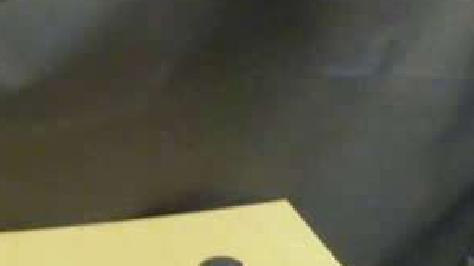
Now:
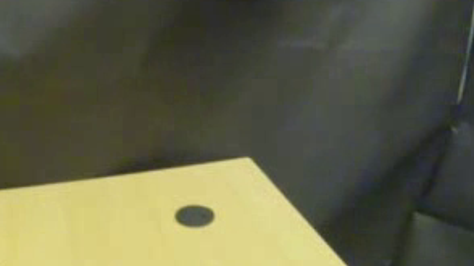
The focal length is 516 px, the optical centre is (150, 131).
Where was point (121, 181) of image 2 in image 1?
[141, 225]
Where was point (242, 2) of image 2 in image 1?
[277, 24]
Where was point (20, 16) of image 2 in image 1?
[22, 39]
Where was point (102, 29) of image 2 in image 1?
[116, 55]
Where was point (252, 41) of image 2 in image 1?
[289, 67]
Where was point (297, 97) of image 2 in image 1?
[341, 131]
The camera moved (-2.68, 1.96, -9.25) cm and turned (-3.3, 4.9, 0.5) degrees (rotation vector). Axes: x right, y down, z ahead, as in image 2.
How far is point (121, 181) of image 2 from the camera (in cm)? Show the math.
Same point in image 1: (141, 225)
Lens distortion: too large to triangulate
Estimated depth: about 76.4 cm
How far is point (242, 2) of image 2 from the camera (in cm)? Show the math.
Same point in image 1: (277, 24)
Lens distortion: too large to triangulate
Estimated depth: about 70.9 cm
